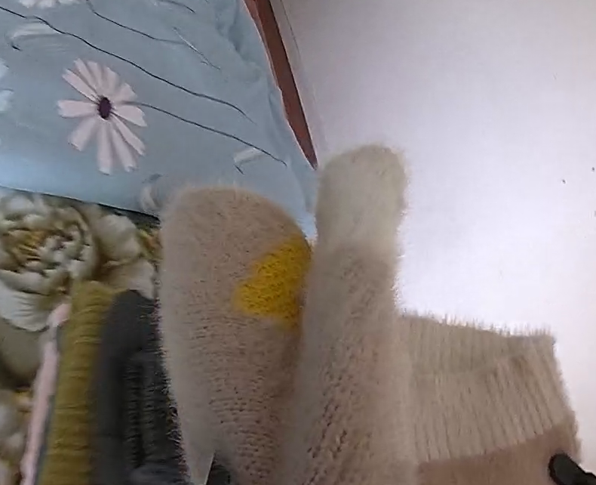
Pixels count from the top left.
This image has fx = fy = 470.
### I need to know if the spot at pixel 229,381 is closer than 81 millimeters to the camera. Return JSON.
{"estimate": false}

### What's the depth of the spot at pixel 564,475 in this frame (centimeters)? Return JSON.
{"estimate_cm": 20.2}

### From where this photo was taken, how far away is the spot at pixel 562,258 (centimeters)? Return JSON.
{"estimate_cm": 154.5}

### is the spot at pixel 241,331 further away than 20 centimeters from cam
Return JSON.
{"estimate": false}

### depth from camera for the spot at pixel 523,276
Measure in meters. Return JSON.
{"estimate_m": 1.639}

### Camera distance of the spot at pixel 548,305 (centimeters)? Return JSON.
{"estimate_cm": 154.8}

